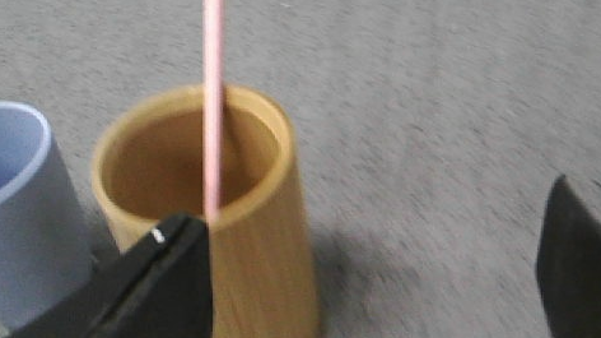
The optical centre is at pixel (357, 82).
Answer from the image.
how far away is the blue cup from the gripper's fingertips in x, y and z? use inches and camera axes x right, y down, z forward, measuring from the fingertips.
-6.2, 1.4, 6.9
